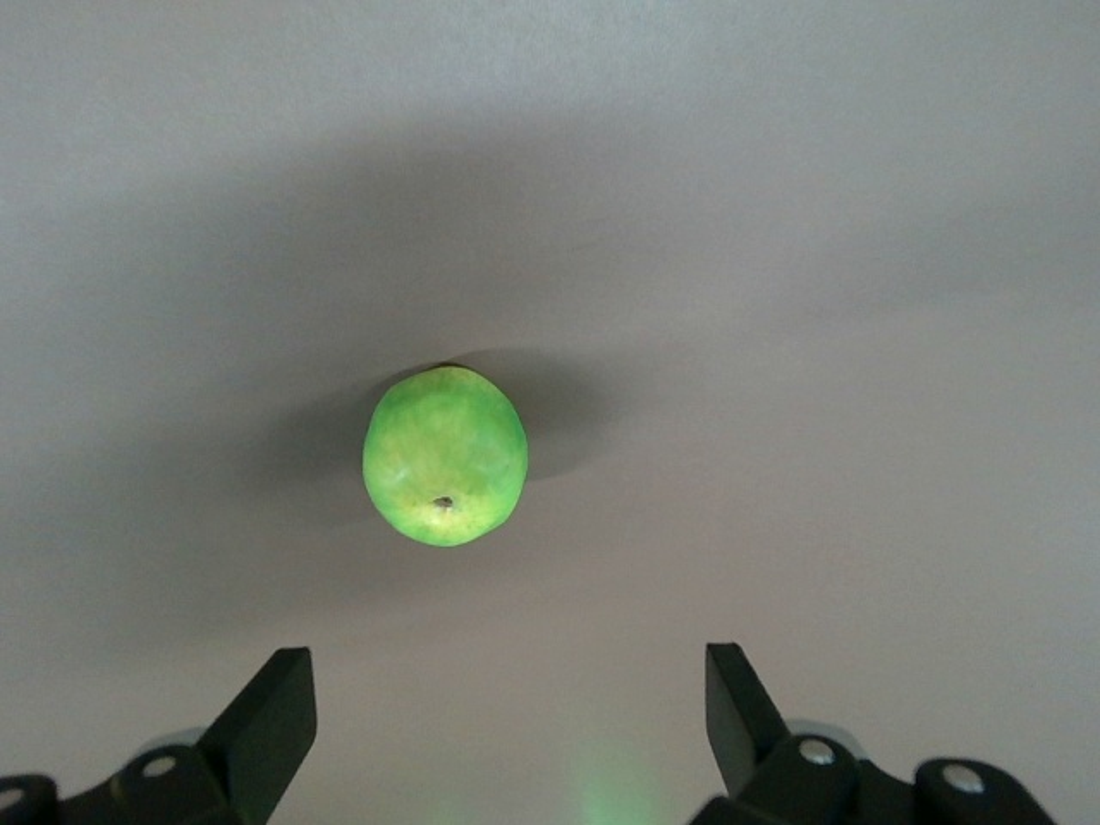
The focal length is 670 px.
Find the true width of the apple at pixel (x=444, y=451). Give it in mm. 74
